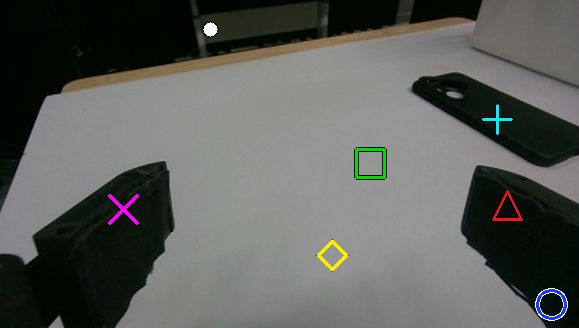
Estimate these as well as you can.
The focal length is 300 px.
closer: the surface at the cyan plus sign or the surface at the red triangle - The surface at the red triangle
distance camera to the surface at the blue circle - 0.07 m
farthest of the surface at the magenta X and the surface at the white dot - The surface at the white dot
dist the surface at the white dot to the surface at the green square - 1.63 m
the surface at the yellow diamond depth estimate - 0.18 m
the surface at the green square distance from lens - 0.25 m
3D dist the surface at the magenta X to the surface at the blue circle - 0.10 m
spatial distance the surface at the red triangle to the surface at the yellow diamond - 0.12 m
